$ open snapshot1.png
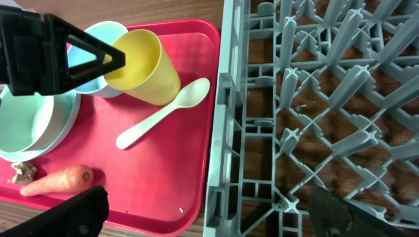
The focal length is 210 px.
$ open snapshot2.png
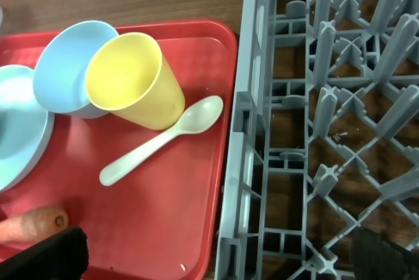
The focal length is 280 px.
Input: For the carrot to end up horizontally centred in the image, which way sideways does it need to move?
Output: right
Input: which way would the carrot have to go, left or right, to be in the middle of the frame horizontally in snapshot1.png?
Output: right
